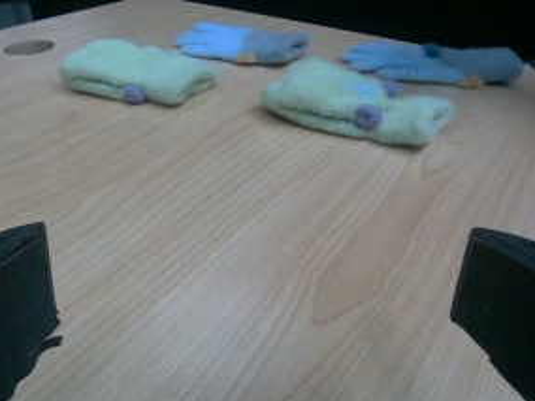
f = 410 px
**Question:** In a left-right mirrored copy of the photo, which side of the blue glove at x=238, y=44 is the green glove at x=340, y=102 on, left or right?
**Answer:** left

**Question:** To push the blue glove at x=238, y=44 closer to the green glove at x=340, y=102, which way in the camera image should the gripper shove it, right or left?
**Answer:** right

